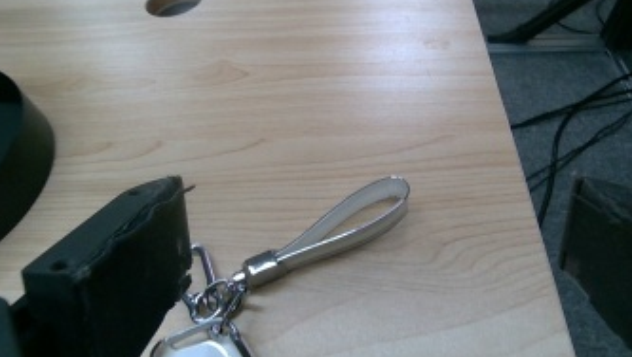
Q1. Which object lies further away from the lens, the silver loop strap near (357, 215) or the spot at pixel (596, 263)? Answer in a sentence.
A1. As for the silver loop strap near (357, 215) and the spot at pixel (596, 263), the farther away is the silver loop strap near (357, 215).

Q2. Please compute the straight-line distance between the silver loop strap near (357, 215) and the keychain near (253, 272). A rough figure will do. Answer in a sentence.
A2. Going straight from the silver loop strap near (357, 215) to the keychain near (253, 272) covers 6 cm.

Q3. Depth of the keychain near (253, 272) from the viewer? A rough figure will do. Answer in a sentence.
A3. In camera coordinates, the keychain near (253, 272) has a depth of 19 cm.

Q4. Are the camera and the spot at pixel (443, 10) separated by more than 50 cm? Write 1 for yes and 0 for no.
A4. 0

